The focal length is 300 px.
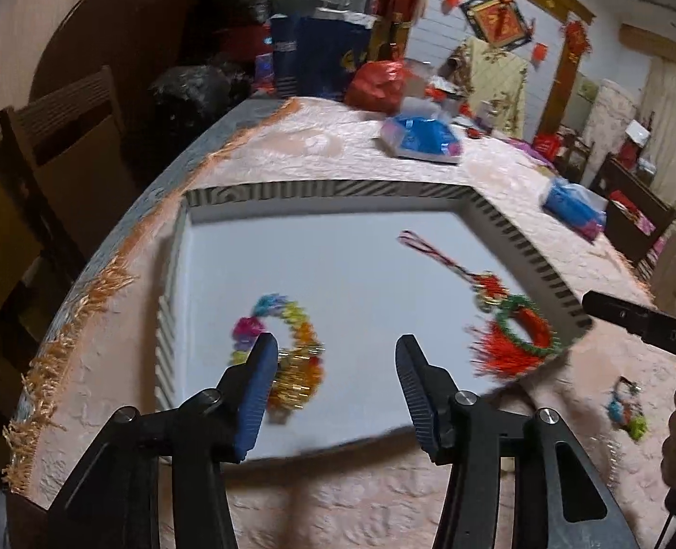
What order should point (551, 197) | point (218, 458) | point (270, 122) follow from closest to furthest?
point (218, 458)
point (551, 197)
point (270, 122)

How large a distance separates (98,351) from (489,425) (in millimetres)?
230

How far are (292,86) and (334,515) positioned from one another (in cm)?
88.9

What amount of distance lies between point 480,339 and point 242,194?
244 mm

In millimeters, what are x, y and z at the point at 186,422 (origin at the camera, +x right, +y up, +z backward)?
(-41, -40, -65)

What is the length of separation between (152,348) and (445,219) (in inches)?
12.63

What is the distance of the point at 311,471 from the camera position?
13.2 centimetres

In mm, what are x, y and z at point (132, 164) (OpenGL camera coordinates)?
(-570, 305, -632)

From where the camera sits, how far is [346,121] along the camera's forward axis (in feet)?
1.862

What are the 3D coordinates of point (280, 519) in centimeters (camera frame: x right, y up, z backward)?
(-2.9, -12.4, -11.0)

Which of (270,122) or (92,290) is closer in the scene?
(92,290)

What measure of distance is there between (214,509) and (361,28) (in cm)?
92.4

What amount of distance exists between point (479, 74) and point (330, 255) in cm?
300.2

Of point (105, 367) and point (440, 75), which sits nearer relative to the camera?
point (105, 367)

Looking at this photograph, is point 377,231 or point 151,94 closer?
point 377,231

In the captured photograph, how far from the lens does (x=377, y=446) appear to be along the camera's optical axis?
0.482 ft

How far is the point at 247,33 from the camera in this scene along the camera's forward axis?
0.840 m

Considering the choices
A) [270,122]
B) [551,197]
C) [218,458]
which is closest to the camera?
[218,458]

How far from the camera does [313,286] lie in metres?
0.226

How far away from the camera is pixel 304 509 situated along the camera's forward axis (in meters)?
0.116

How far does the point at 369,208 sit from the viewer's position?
312mm

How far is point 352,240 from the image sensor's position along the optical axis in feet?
0.897

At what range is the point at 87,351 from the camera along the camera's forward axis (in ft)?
0.496
